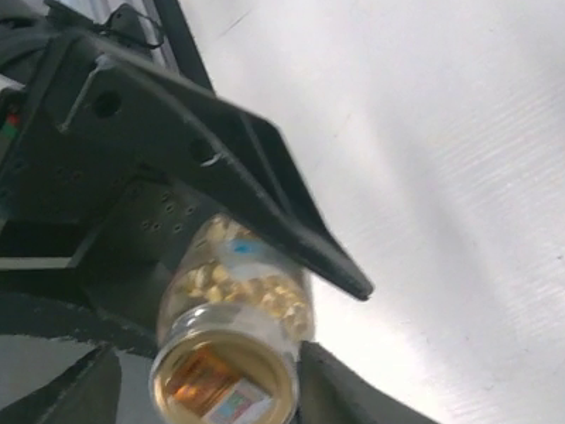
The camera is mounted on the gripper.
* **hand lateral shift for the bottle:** Right: 0.7 centimetres.
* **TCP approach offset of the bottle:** 0.9 centimetres.
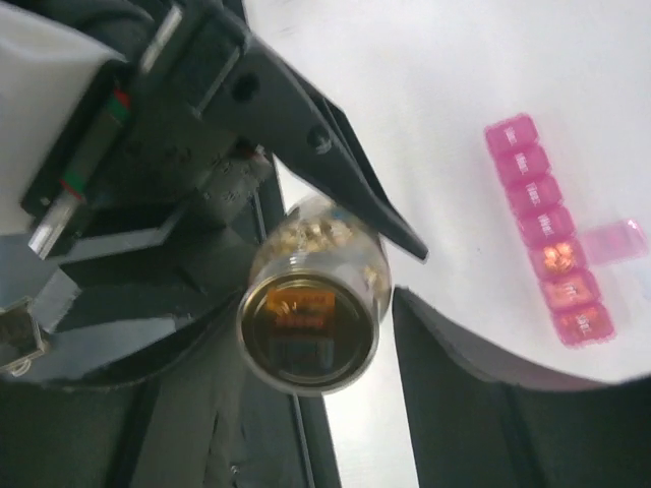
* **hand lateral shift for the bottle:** Left: 0.2 centimetres.
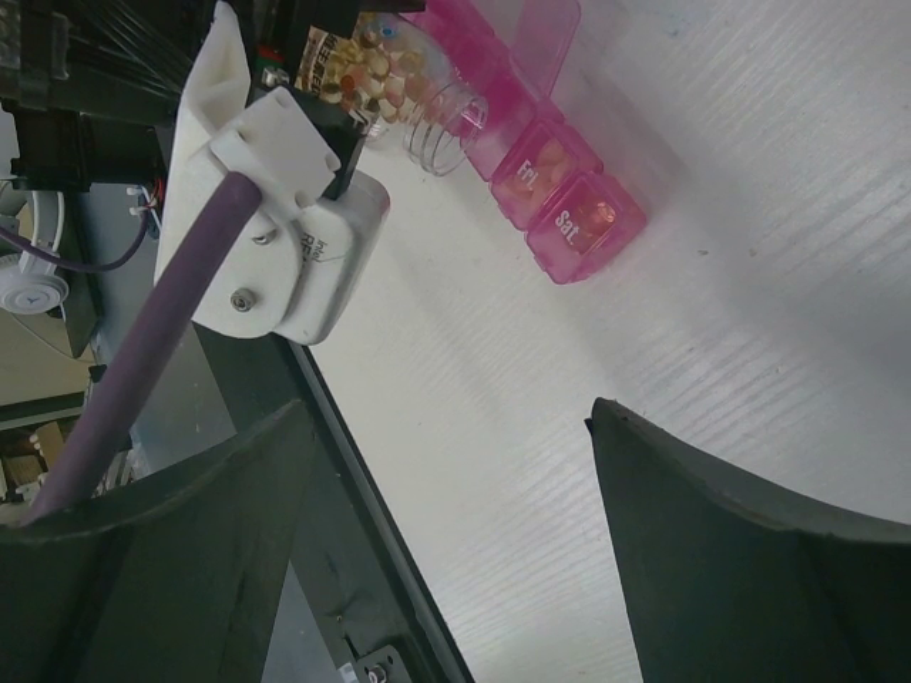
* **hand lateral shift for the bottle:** Left: 2.6 centimetres.
